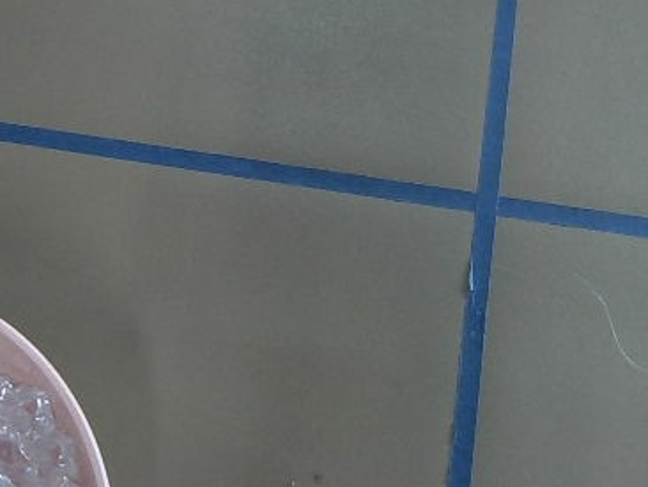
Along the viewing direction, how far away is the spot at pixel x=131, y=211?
39.7 centimeters
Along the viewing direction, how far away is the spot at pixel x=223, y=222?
39.9 centimeters
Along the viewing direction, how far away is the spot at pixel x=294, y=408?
38.0 centimeters
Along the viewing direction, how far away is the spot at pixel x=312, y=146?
41.1 centimeters
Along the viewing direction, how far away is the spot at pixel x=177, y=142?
40.7 centimeters
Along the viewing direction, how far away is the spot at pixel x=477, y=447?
38.1 centimeters
